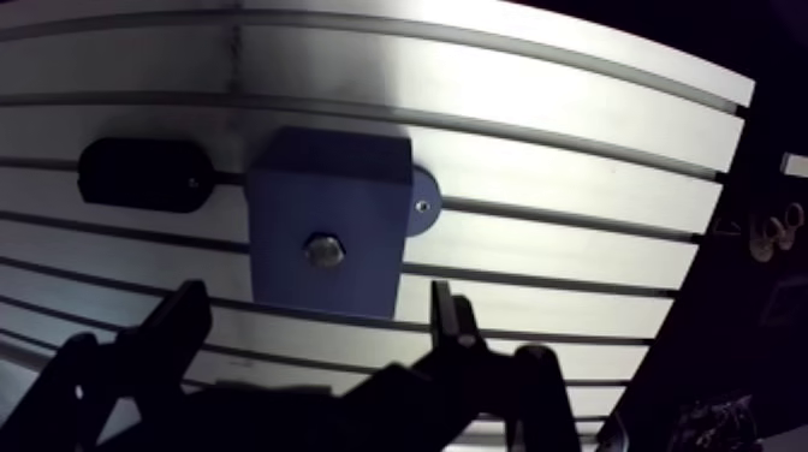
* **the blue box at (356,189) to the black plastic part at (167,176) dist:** 0.137 m
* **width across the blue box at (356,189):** 0.073 m
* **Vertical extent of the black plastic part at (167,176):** 0.017 m
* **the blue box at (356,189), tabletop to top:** 0.071 m
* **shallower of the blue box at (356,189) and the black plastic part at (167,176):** the blue box
